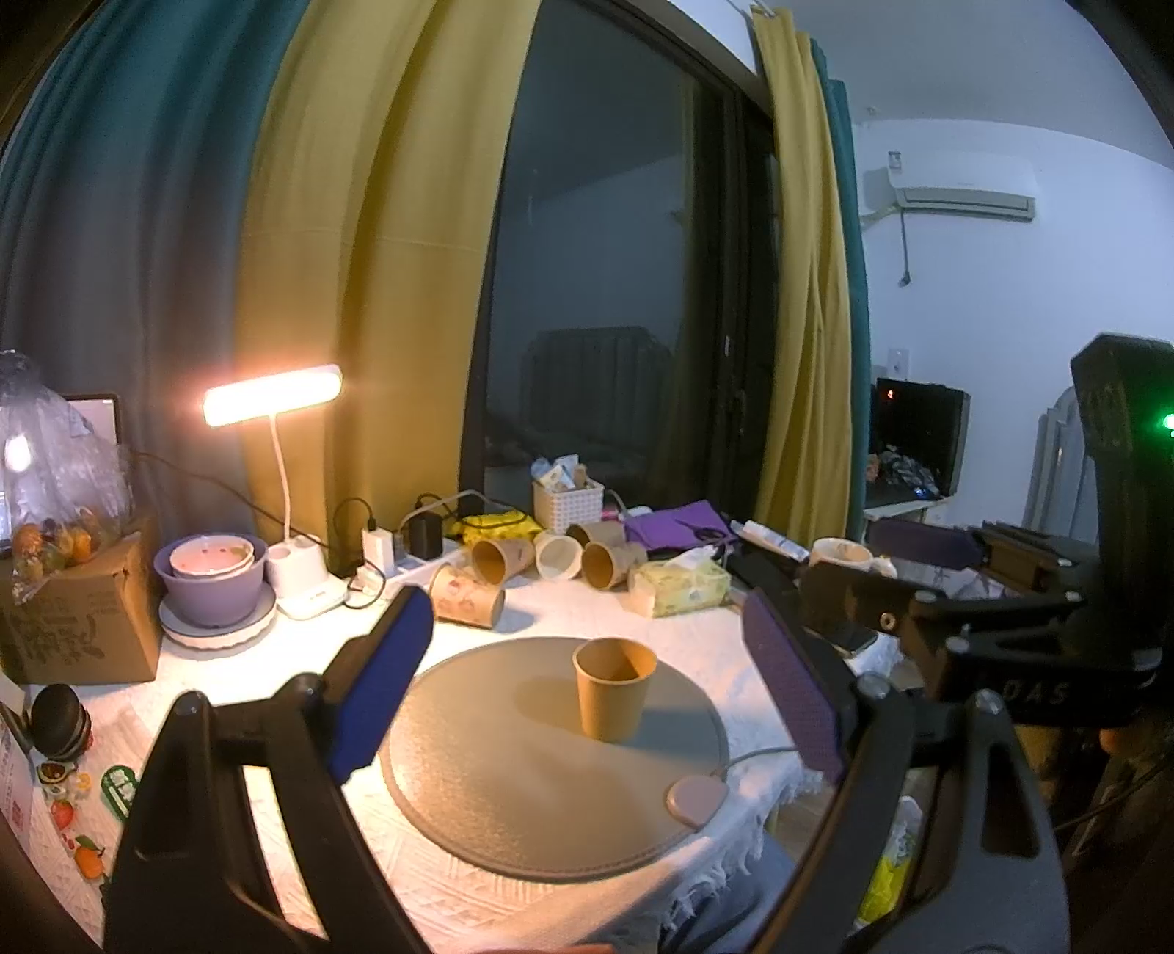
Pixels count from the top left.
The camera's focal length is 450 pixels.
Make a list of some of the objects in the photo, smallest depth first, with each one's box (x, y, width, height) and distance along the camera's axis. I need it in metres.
- round gray heating pad: [380, 638, 348, 244], 0.326 m
- brown paper cup: [573, 638, 84, 105], 0.386 m
- yellow curtain: [236, 0, 303, 539], 0.482 m
- white desk lamp: [203, 365, 144, 254], 0.517 m
- brown paper cup: [429, 565, 76, 64], 0.517 m
- yellow tissue pack: [629, 559, 102, 58], 0.568 m
- brown paper cup: [582, 542, 65, 49], 0.664 m
- brown paper cup: [470, 539, 65, 47], 0.665 m
- brown paper cup: [534, 531, 49, 49], 0.688 m
- brown paper cup: [566, 521, 59, 26], 0.732 m
- white plastic basket: [532, 479, 72, 55], 0.747 m
- purple paper: [624, 500, 112, 50], 0.836 m
- yellow curtain: [753, 9, 99, 536], 1.216 m

